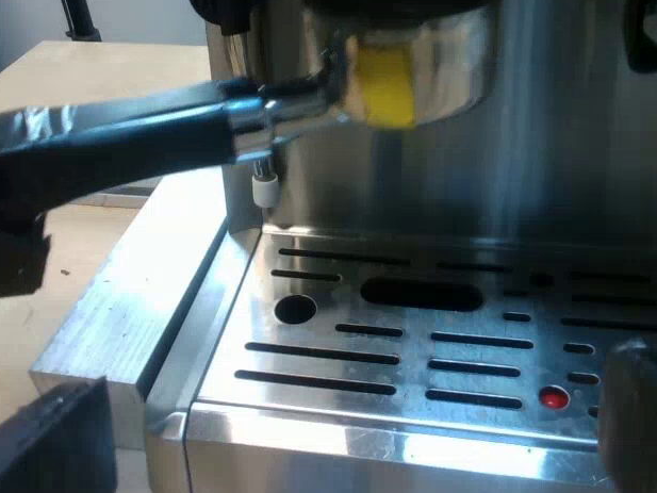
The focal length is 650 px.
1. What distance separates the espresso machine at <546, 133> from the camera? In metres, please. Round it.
0.28 metres
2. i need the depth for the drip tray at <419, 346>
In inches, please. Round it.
11 inches
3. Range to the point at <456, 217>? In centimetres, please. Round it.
32 centimetres
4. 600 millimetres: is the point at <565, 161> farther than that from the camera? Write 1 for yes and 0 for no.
0
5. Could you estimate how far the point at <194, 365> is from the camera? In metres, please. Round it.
0.27 metres
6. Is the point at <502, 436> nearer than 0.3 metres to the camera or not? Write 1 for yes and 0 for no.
1
